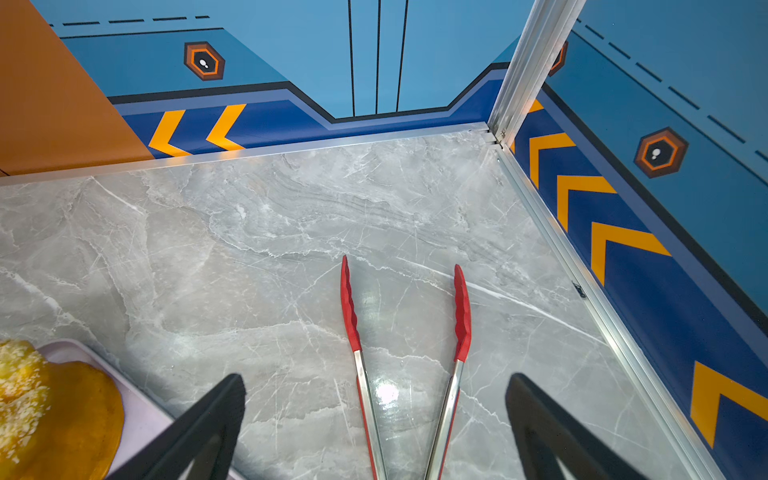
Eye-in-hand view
(1) how should u move the fingers to reach the lilac tray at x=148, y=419 (side, height, depth)
I need it in cm.
Solution: Should be 20 centimeters to the left, 15 centimeters down and 8 centimeters forward.
